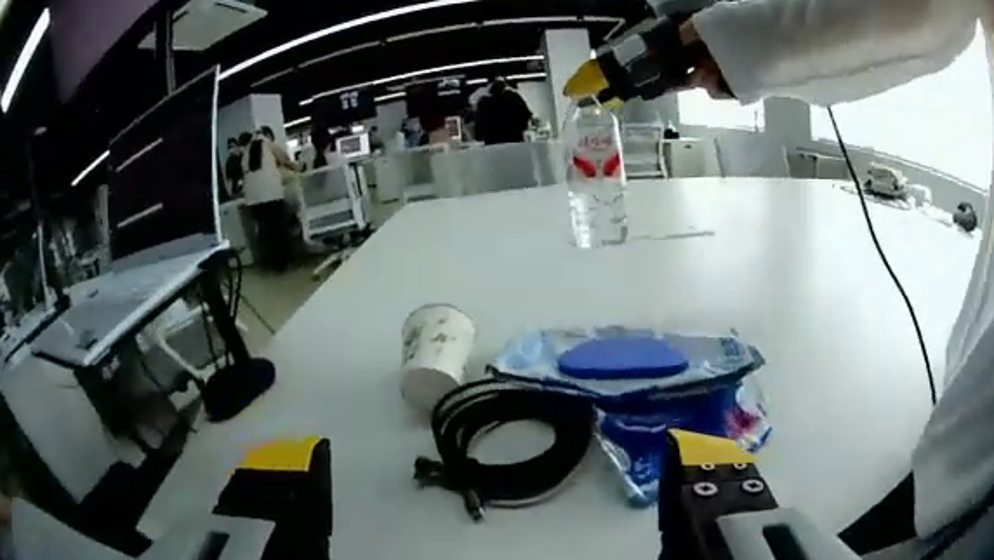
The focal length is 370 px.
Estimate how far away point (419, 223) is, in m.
0.927
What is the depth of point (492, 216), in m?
0.893
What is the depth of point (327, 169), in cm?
254.0
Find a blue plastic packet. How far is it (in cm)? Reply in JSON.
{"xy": [650, 386], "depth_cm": 23.0}
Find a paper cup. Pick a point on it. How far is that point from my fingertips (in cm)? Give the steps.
Where the fingertips would meet: pixel (488, 419), depth ≈ 12.4 cm
Paper cup: pixel (435, 353), depth ≈ 28.6 cm
Ahead = object depth - fingertip depth = 28.6 - 12.4 = 16.2 cm
Right of the fingertips ≈ -4.5 cm
Down from the fingertips ≈ 1.0 cm
Distance = √(ahead² + right² + down²) = √(16.2² + (-4.5)² + 1.0²) = 16.8 cm
